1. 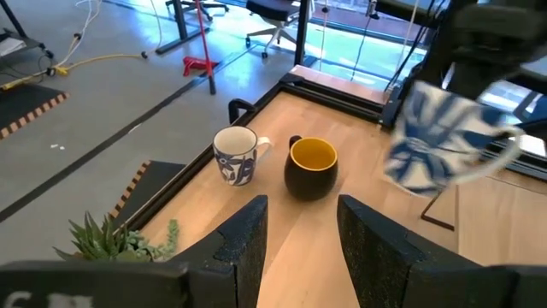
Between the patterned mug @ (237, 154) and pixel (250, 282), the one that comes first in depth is pixel (250, 282).
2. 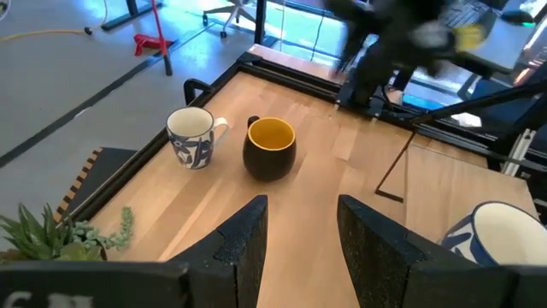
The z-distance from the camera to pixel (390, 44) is 0.32 metres.
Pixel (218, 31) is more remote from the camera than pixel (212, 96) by 2.12 metres.
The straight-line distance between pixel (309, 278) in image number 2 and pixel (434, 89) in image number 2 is 2.48 metres.
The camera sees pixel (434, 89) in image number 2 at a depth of 2.40 metres.
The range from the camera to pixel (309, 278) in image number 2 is 0.46 metres.
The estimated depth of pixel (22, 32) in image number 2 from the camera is 2.37 metres.
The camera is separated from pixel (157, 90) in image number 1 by 2.39 metres.
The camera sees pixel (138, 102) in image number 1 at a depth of 2.25 metres.
